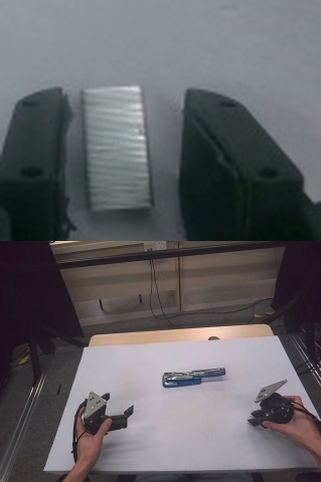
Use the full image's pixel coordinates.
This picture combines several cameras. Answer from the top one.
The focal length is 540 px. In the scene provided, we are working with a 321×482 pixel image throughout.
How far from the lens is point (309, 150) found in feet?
0.399

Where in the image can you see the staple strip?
(117, 147)

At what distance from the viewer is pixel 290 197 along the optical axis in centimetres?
7.4

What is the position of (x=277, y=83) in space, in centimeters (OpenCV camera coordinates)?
(2.5, -0.8, 12.3)

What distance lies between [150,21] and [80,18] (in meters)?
0.016

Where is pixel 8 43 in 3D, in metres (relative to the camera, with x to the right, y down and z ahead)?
(-0.034, -0.017, 0.117)

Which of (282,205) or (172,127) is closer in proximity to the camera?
(282,205)

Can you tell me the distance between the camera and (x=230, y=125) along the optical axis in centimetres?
8.7

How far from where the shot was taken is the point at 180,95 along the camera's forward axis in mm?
120

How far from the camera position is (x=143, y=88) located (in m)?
0.119

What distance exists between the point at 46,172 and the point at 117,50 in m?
0.053

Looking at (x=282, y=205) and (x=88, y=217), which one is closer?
(x=282, y=205)

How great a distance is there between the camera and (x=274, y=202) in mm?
73

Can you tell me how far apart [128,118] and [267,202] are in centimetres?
4.7

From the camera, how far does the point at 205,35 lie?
0.401 ft

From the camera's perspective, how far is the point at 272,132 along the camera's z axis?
12.1 cm

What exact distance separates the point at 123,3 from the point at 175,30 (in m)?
0.013
